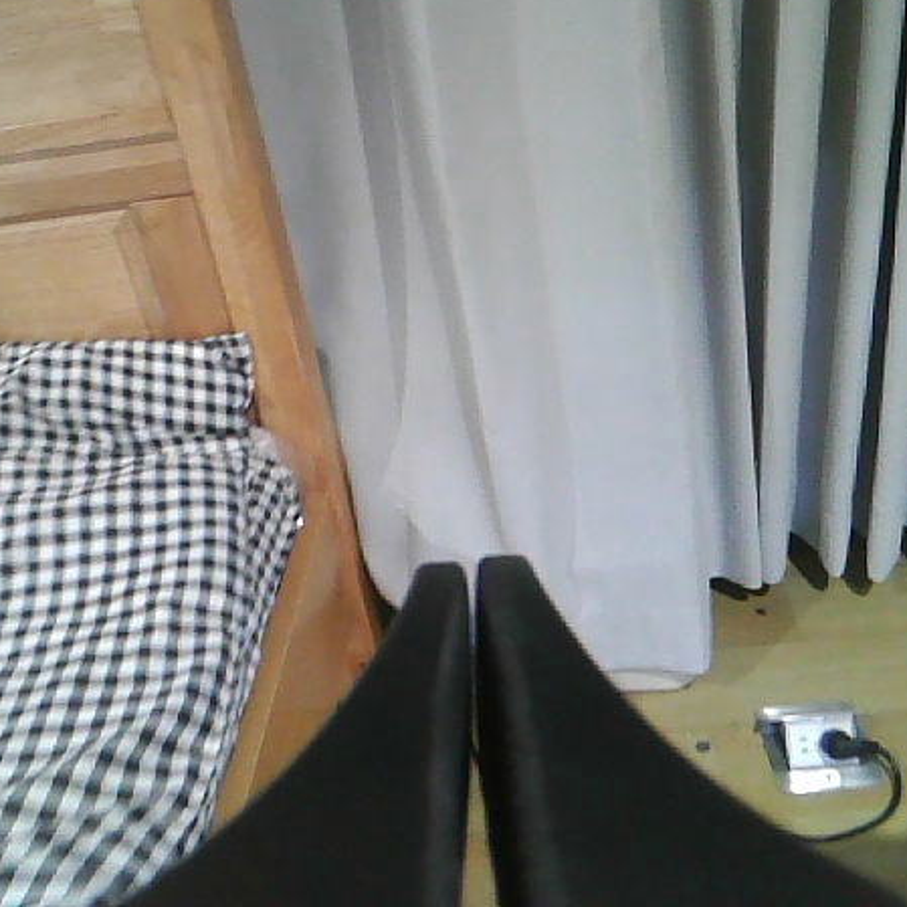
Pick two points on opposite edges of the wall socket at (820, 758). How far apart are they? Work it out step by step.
Physical span ≈ 10.6 cm
Opposite edges: (814, 703), (824, 791)
Span in pixels = sqrt((824 - 814)^2 + (791 - 703)^2) = 89 px
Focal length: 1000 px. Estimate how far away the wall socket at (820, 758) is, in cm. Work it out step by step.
Depth = focal length * physical span / span in pixels = 1000 * 10.6 / 89 = 119.1 cm
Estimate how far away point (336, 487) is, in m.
1.11
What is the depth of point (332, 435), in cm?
110.1
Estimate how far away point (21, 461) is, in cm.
90.6
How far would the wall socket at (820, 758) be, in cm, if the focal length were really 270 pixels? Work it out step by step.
Depth = focal length * physical span / span in pixels = 270 * 10.6 / 89 = 32.2 cm
